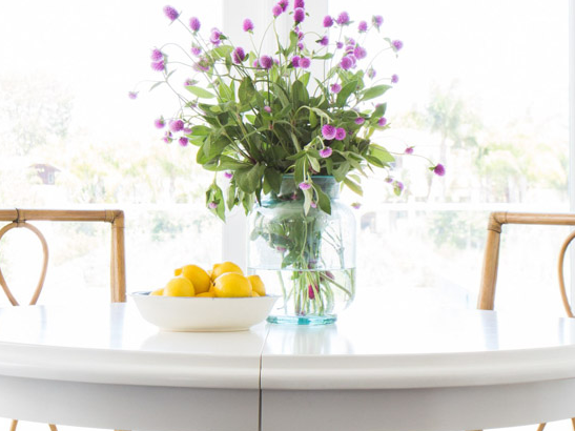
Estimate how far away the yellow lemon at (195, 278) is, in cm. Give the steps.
Edge pixels: (183, 266), (208, 291)
Real size ≈ 5.4 cm
Size in pixels = √((208 − 183)² + (291 − 266)²) = 35 px
Focal length ≈ 1120 px
Depth = focal length × real size / size in pixels = 1120 × 5.4 / 35 = 172.8 cm
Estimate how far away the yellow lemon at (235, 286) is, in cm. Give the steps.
Edge pixels: (213, 286), (251, 286)
Real size ≈ 5.7 cm
Size in pixels = 251 − 213 = 38 px
Depth = focal length × real size / size in pixels = 1120 × 5.7 / 38 = 168.0 cm
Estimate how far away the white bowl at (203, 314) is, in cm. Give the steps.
Edge pixels: (132, 300), (273, 305)
Real size ≈ 20.6 cm
Size in pixels = √((273 − 132)² + (305 − 300)²) = 141 px
Depth = focal length × real size / size in pixels = 1120 × 20.6 / 141 = 163.6 cm
